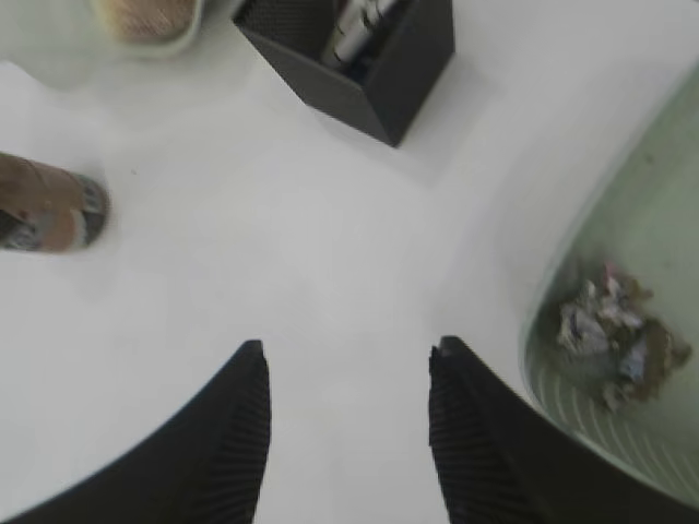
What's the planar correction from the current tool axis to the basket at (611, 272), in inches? Shift 5.4 inches right and 2.2 inches down.
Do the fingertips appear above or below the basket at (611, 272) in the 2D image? The fingertips appear below the basket at (611, 272) in the 2D image.
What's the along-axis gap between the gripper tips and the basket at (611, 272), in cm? 14.0 centimetres from the fingertips.
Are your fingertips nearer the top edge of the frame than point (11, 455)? Yes.
